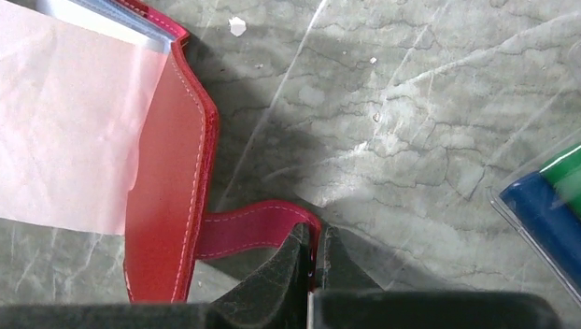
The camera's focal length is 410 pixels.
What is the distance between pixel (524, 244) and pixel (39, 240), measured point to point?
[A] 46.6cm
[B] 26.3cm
[B] 26.3cm
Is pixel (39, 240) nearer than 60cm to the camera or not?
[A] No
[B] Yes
[B] Yes
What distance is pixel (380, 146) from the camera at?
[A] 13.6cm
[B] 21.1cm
[A] 13.6cm
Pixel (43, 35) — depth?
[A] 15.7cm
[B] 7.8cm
[A] 15.7cm
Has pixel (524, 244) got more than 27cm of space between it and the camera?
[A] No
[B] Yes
[A] No
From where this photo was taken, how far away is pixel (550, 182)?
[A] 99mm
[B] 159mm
[A] 99mm
